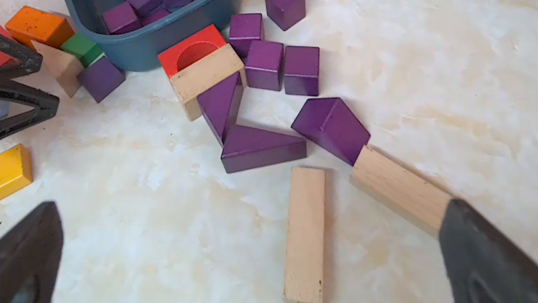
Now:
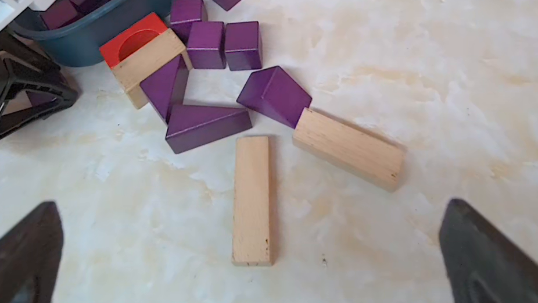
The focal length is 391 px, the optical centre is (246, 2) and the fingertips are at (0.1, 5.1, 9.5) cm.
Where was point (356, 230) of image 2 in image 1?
[414, 284]
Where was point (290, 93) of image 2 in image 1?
[350, 128]
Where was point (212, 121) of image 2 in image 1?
[269, 146]
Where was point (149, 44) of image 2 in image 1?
[207, 57]
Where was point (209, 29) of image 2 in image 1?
[268, 50]
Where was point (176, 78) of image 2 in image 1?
[233, 96]
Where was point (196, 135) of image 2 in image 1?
[250, 158]
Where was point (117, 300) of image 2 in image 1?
out of view
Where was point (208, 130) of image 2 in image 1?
[263, 154]
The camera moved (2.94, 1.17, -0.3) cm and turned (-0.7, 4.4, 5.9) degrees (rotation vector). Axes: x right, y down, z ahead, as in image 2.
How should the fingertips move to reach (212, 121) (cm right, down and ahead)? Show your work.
In image 1: (269, 146)
Lens distortion: small
Without the rotation = (269, 146) rotated by (0.7, -4.4, -5.9) degrees = (253, 139)
Shift in x = 253 − 212 = 41 px
Pixels from centre = 253 − 246 = 7 px
Depth = (focal length × move right − pixels from centre × move ahead) ÷ shift = (391 × 2.94 − 7 × (-0.3)) ÷ 41 = (1149.54 − (-2.1)) ÷ 41 = 1151.64 ÷ 41 = 28.1 cm
Right of the camera ≈ -2.4 cm
Down from the camera ≈ 7.9 cm
From the fingertips = (right, down, depth) − fingertips = (-2.4, 7.9, 28.1) − (0.1, 5.1, 9.5) = (-2.5, 2.8, 18.6) cm
Is that point where the fingertips would close? no
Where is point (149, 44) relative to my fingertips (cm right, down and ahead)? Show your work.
In image 1: (207, 57)
Lens distortion: small
Without the rotation = (207, 57) rotated by (0.7, -4.4, -5.9) degrees = (182, 58)
Shift in x = 182 − 149 = 33 px
Pixels from centre = 182 − 246 = -64 px
Depth = (focal length × move right − pixels from centre × move ahead) ÷ shift = (391 × 2.94 − (-64) × (-0.3)) ÷ 33 = (1149.54 − 19.2) ÷ 33 = 1130.34 ÷ 33 = 34.3 cm
Right of the camera ≈ -8.5 cm
Down from the camera ≈ 3.4 cm
From the fingertips = (right, down, depth) − fingertips = (-8.5, 3.4, 34.3) − (0.1, 5.1, 9.5) = (-8.6, -1.7, 24.8) cm
Is that point where the fingertips would close? no
